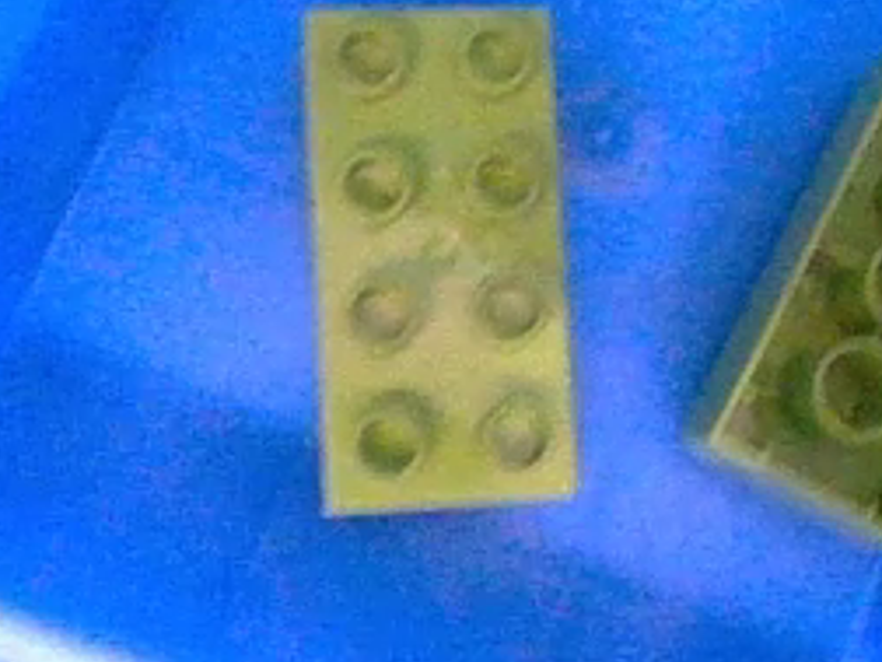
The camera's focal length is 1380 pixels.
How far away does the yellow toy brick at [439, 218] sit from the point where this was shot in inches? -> 6.9 in
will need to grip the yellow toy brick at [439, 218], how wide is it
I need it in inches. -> 1.2 in
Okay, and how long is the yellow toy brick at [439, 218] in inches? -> 2.5 in
